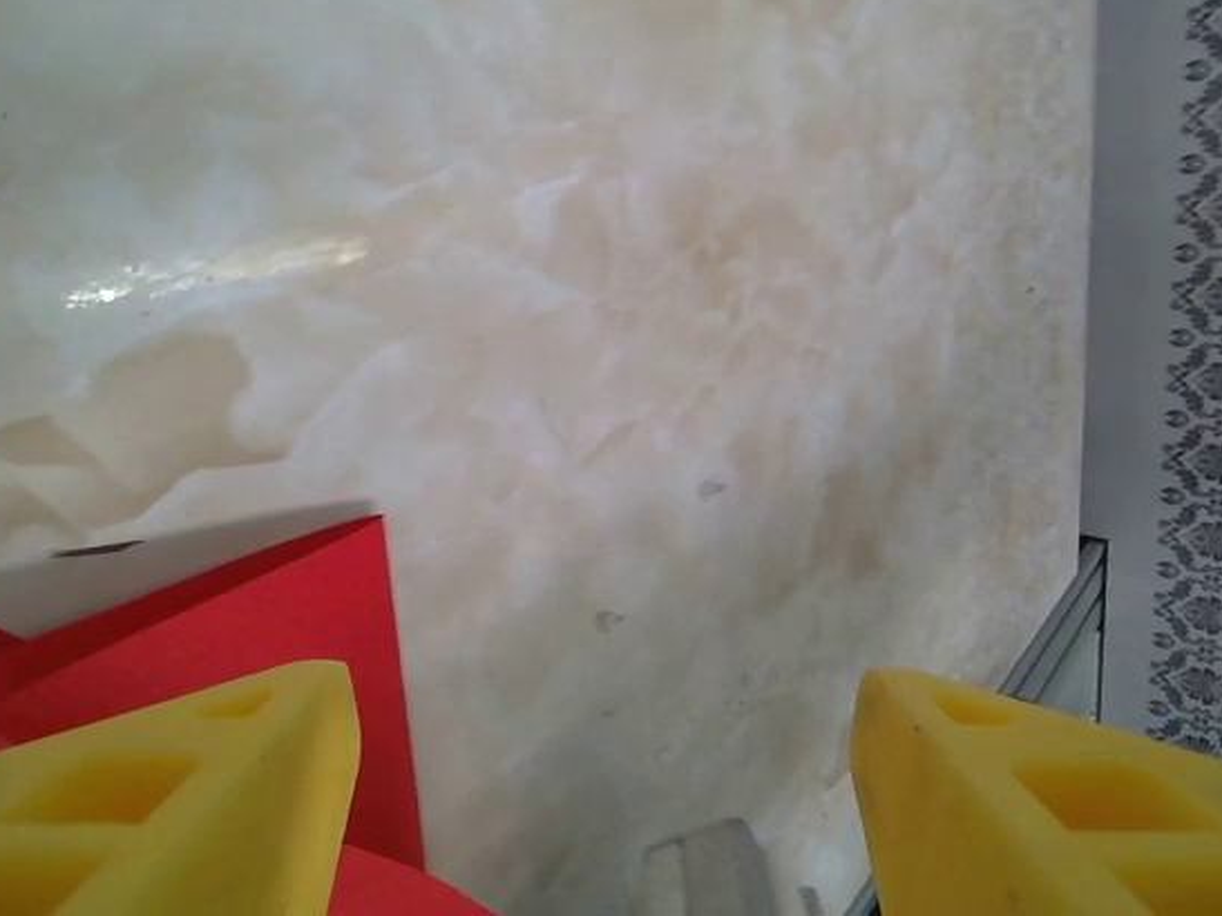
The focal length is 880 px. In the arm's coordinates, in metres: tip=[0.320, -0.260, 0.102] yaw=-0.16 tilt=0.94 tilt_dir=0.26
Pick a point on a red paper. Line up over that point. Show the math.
Red paper: pixel (325, 604)
Going straight down, the gripper lands at: (209, 550)
Offset right in the picture: about 0.021 m
Offset up in the picture: about -0.015 m
Picture right, in the arm's axes = (cos(yaw), sin(yaw)) = (cos(-0.16), sin(-0.16)) = (0.987, -0.159)
Picture up, in the arm's axes = (-sin(yaw), cos(yaw)) = (0.159, 0.987)
Move = offset right * picture right + offset up * picture up = 0.021 * (0.987, -0.159) + (-0.015) * (0.159, 0.987) = (0.018, -0.018) m
New position = tip + move = (0.320, -0.260) + (0.018, -0.018) = (0.338, -0.278) m
Length of the move = sqrt(0.018^2 + (-0.018)^2) = 0.025 m
Lined up before the move (within 0.02 m)? 0.025 >= 0.02, so no
